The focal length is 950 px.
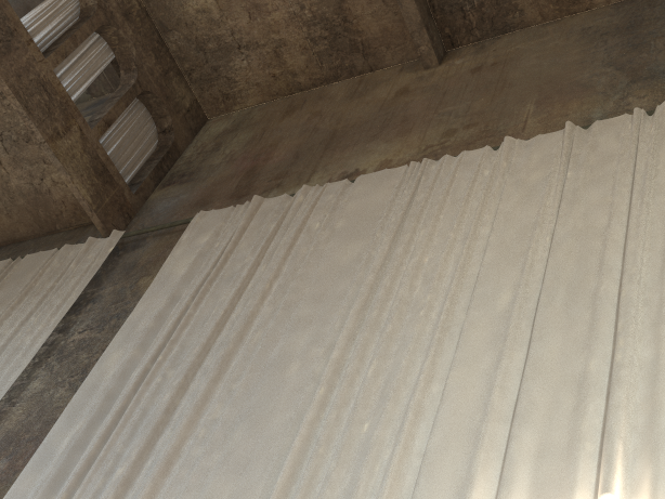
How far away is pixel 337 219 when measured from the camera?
28.6ft

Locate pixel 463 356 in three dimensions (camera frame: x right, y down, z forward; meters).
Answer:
(0.87, 0.72, 6.30)

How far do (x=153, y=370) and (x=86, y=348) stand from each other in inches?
61.1

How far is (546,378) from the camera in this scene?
580cm

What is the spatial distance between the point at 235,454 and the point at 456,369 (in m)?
1.64

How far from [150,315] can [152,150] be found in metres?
4.14

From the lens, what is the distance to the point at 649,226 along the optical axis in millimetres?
6673

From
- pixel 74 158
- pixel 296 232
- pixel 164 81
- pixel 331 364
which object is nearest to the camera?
pixel 331 364

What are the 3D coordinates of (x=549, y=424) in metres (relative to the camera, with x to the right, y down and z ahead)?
(1.28, 1.03, 5.46)

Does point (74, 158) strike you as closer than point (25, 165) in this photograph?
Yes

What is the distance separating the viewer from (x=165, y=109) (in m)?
12.3

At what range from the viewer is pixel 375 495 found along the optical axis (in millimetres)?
5642

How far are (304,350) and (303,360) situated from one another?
0.44 feet

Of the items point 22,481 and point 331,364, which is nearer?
point 331,364

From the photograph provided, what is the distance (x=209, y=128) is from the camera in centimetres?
1275

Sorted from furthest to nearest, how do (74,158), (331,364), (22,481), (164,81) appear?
(164,81) > (74,158) > (22,481) > (331,364)

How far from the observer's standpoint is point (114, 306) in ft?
31.6

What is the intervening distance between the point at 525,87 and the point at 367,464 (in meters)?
5.20

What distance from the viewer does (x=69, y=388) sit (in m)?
8.67

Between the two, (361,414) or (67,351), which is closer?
(361,414)

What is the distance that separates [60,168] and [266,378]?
456 centimetres

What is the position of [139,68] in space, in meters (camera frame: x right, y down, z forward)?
(-2.32, -2.16, 11.96)

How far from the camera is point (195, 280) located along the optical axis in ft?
29.2
